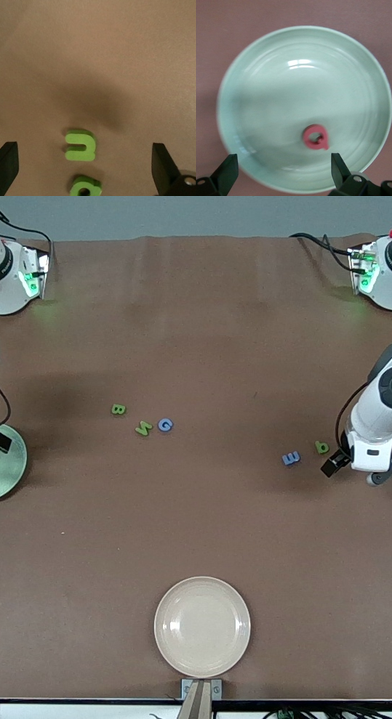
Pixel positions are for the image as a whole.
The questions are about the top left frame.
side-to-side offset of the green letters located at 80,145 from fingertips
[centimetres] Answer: 0.5 left
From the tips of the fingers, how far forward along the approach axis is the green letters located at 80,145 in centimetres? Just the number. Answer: 2.4
